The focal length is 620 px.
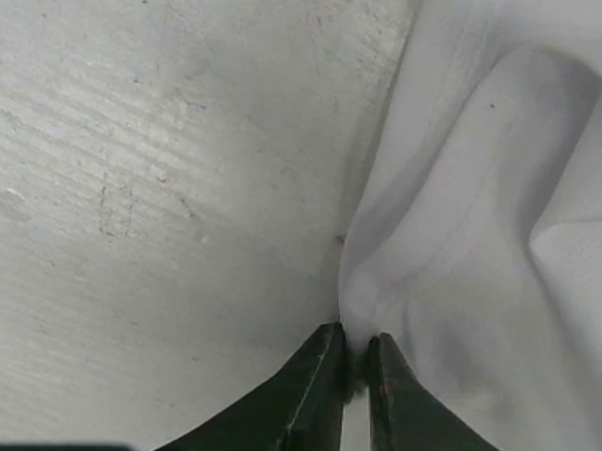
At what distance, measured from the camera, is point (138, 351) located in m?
0.151

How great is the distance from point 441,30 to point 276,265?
0.062 m

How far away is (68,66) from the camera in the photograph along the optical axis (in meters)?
0.129

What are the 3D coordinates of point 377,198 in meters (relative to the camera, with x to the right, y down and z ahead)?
(0.017, -0.006, 0.136)

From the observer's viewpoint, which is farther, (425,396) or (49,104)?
(49,104)

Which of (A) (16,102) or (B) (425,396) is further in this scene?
(A) (16,102)

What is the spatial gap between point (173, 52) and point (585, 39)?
0.084m

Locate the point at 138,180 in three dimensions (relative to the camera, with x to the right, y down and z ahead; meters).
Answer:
(-0.034, -0.009, 0.137)

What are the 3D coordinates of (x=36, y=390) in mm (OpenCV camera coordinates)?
(-63, 40, 154)

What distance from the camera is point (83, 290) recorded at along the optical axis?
0.477ft

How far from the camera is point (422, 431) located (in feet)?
0.268

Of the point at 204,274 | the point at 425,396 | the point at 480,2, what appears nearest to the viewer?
the point at 425,396

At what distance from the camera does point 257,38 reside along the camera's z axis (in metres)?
0.127

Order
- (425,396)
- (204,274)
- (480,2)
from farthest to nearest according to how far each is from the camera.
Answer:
(204,274)
(480,2)
(425,396)

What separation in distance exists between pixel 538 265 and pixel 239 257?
0.068 meters

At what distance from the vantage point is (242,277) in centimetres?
14.5

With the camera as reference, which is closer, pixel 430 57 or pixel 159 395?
pixel 430 57

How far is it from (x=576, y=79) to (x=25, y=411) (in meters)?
0.149

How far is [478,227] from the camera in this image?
0.453 feet

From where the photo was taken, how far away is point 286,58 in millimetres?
129

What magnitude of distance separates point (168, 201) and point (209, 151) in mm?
14

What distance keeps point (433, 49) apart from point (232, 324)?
0.253ft

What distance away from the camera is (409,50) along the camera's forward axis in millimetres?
127
